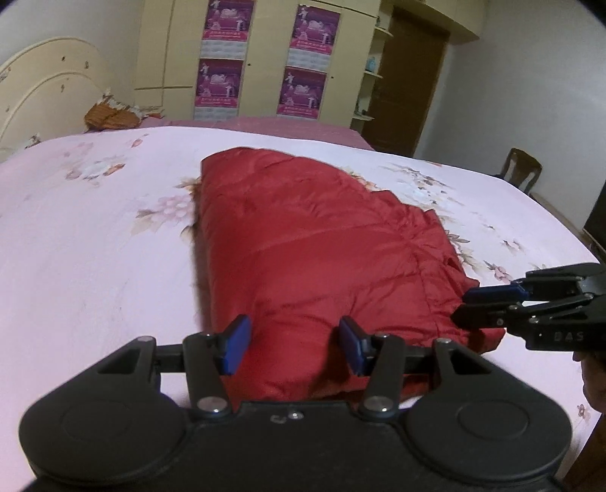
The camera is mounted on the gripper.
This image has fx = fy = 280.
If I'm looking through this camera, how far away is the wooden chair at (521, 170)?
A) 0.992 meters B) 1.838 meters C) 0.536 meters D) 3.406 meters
B
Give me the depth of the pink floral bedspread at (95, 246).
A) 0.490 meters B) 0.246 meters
B
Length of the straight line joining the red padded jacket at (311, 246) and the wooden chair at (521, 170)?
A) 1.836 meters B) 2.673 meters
B
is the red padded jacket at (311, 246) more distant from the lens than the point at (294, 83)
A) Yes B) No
B
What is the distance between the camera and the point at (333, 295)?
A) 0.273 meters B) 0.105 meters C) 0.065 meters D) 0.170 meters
D
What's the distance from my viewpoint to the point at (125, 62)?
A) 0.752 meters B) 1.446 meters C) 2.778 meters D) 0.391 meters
B
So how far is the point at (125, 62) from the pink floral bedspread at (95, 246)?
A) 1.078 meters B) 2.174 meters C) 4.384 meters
B
